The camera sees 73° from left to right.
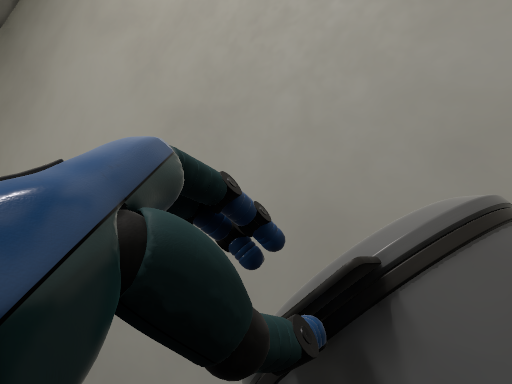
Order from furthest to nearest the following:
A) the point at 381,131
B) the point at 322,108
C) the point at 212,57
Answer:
the point at 212,57 > the point at 322,108 > the point at 381,131

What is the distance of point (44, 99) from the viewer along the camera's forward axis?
1282mm

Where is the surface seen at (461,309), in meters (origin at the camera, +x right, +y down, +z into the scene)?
(0.098, 0.056, 0.165)

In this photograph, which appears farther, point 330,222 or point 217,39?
point 217,39

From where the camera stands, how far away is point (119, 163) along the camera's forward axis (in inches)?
3.80

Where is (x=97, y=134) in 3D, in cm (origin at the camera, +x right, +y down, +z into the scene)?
(-46.3, -16.8, 100.7)

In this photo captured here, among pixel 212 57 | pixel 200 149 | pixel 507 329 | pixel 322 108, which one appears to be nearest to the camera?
pixel 507 329

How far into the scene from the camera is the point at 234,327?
9.4 cm

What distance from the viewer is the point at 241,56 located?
2.525 feet

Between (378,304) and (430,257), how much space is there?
37 millimetres

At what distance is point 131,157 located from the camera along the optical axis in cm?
10.3

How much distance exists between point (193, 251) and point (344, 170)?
19.74 inches

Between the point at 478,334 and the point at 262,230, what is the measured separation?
0.11m

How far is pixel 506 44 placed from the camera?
0.48m

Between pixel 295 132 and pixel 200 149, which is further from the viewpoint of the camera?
pixel 200 149

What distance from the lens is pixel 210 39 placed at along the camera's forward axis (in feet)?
2.78

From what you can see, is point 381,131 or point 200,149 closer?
point 381,131

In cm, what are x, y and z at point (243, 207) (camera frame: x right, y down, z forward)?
(-0.6, 0.8, 17.5)

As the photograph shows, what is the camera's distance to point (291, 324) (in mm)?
127

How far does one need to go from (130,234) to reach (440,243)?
0.537 ft

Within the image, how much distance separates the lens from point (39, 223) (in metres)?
0.06

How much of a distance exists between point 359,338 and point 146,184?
0.14 metres
